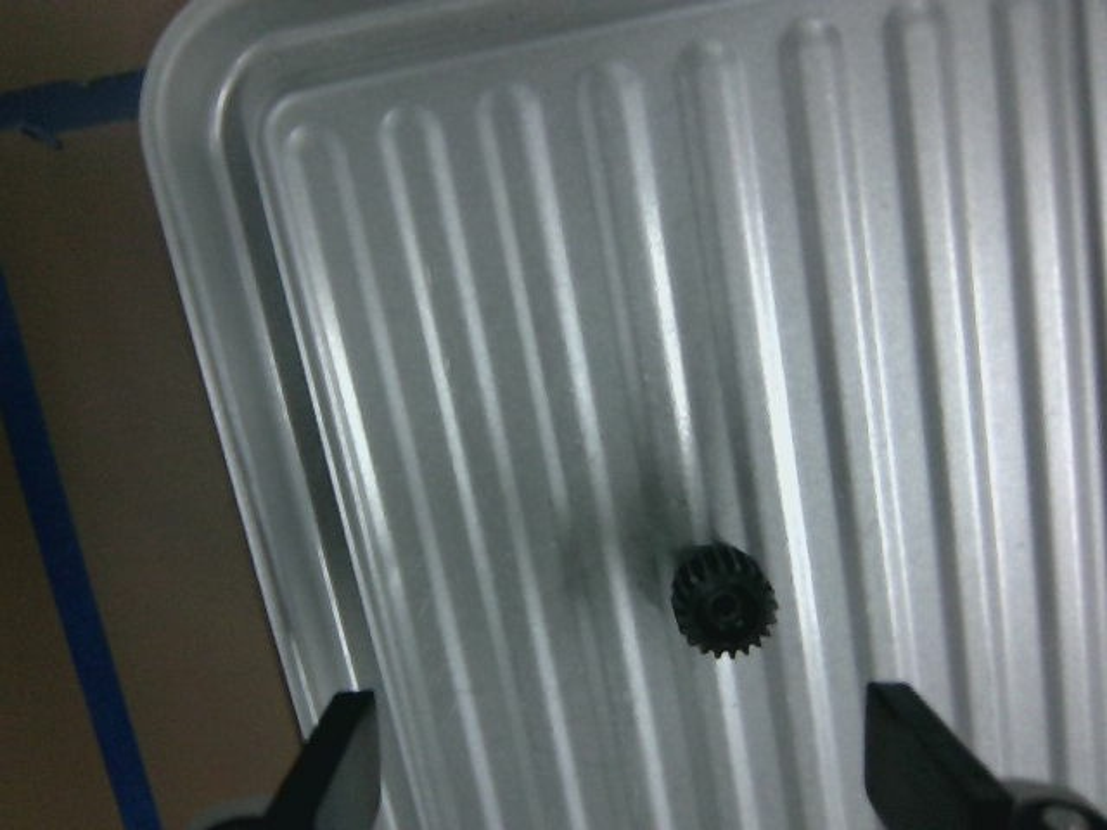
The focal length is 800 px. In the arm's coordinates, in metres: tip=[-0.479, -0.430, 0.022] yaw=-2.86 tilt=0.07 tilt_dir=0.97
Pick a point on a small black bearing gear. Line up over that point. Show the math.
Small black bearing gear: at (723, 600)
Where the gripper would land: (616, 658)
Error right in the image ~ 0.023 m
Error up in the image ~ 0.017 m
Image right, in the arm's axes = (cos(yaw), sin(yaw)) = (cos(-2.86), sin(-2.86)) = (-0.961, -0.278)
Image up, in the arm's axes = (-sin(yaw), cos(yaw)) = (0.278, -0.961)
Move = error right * image right + error up * image up = 0.023 * (-0.961, -0.278) + 0.017 * (0.278, -0.961) = (-0.017, -0.023) m
Target = tip + move = (-0.479, -0.430) + (-0.017, -0.023) = (-0.496, -0.453) m
Distance to move = sqrt((-0.017)**2 + (-0.023)**2) = 0.029 m
Already lined up (within 0.02 m)? 0.029 >= 0.02, so no
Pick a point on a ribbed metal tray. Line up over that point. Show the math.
Ribbed metal tray: at (566, 293)
Where the gripper would land: (616, 658)
Error right in the image ~ -0.010 m
Error up in the image ~ 0.083 m
Image right, in the arm's axes = (cos(yaw), sin(yaw)) = (cos(-2.86), sin(-2.86)) = (-0.961, -0.278)
Image up, in the arm's axes = (-sin(yaw), cos(yaw)) = (0.278, -0.961)
Move = error right * image right + error up * image up = -0.010 * (-0.961, -0.278) + 0.083 * (0.278, -0.961) = (0.033, -0.077) m
Target = tip + move = (-0.479, -0.430) + (0.033, -0.077) = (-0.446, -0.507) m
Distance to move = sqrt(0.033**2 + (-0.077)**2) = 0.084 m
Already lined up (within 0.02 m)? 0.084 >= 0.02, so no
